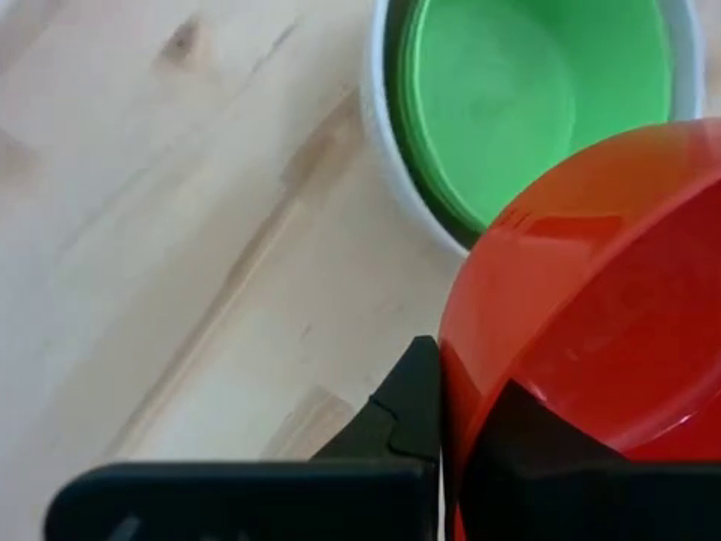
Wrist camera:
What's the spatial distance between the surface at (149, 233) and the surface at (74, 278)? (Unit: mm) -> About 34 mm.
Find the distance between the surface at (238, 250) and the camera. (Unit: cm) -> Roughly 23.5 cm.
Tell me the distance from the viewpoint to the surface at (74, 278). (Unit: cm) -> About 20.9 cm from the camera.
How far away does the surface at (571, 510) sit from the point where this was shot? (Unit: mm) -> About 43 mm.
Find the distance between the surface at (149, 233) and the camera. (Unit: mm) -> Depth: 220 mm.
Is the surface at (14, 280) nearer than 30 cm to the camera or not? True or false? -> true
